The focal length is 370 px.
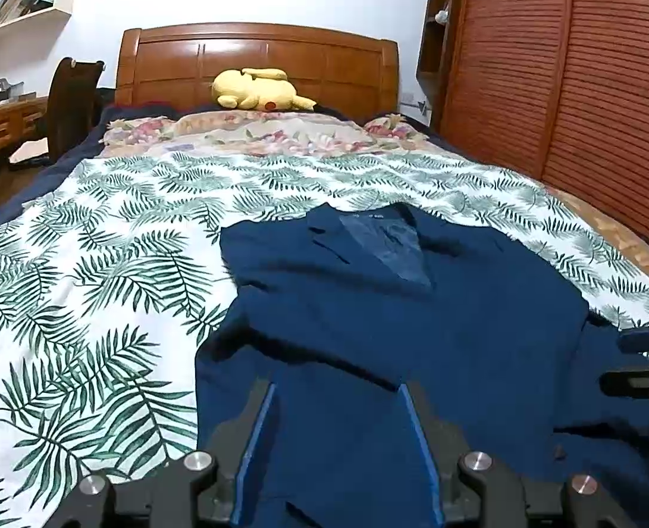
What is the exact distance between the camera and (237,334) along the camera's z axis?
0.280 meters

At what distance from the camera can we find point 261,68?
1.614m

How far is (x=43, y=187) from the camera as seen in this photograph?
2.217ft

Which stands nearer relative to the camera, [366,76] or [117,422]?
[117,422]

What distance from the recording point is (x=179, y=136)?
4.110 feet

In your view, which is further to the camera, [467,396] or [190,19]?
[190,19]

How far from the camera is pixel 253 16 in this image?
5.147 feet

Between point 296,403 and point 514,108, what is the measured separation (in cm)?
137.6

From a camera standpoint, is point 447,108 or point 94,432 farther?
point 447,108

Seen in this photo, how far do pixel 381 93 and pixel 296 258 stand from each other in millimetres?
1767

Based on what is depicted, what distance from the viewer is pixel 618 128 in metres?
0.742

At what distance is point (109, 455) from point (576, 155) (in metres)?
1.276

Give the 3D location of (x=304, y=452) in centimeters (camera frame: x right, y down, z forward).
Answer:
(-1.3, 11.2, 19.7)

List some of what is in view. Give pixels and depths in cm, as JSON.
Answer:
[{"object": "headboard", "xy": [261, 62], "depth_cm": 160.8}, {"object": "bed", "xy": [65, 283], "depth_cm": 34.5}]

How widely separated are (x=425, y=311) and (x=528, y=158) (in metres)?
1.081

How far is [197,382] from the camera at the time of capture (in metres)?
0.241

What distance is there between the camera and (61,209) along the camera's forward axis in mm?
535

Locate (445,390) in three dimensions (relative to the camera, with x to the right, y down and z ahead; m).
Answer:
(0.093, 0.096, 0.258)
